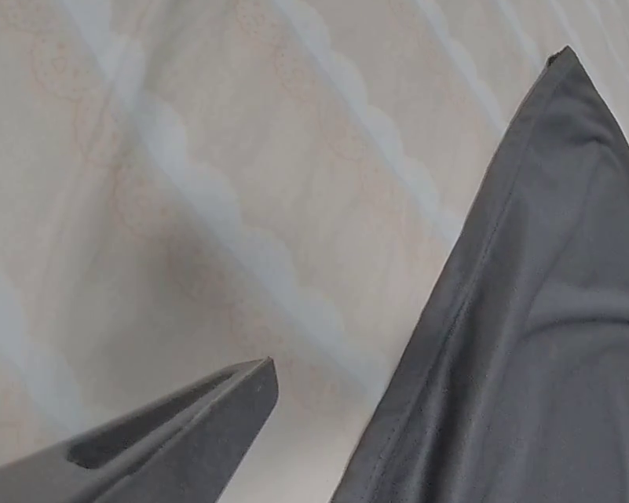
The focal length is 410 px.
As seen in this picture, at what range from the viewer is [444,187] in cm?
18.6

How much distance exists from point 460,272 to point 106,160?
5.82 inches

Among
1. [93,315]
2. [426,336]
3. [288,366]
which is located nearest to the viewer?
[93,315]

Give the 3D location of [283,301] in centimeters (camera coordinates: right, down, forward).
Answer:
(-1.1, 1.8, 15.2)

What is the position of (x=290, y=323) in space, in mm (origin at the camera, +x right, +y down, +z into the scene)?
(-9, 26, 153)

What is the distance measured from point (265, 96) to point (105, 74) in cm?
5.7

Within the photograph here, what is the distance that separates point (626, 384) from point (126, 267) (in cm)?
32.3

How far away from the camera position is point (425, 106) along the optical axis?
0.18 meters

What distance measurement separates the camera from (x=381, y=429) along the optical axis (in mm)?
161

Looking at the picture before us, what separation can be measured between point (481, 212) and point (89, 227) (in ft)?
0.54

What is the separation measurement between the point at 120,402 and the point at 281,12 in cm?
15.2

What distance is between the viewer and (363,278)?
16.6cm

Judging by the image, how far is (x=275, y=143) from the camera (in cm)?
15.3

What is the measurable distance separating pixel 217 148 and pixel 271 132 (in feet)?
0.07

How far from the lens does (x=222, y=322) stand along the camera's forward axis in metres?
0.14

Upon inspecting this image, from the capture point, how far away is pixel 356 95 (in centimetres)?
16.9

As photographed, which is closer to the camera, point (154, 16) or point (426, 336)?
point (154, 16)

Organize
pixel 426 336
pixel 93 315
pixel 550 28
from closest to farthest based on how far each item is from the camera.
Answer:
pixel 93 315
pixel 426 336
pixel 550 28

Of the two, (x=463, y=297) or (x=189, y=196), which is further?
(x=463, y=297)

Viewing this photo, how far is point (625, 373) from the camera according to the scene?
248mm

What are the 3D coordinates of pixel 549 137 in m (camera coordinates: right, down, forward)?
(0.145, -0.070, 0.219)

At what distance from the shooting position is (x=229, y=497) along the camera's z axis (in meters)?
0.14

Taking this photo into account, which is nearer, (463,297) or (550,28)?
(463,297)
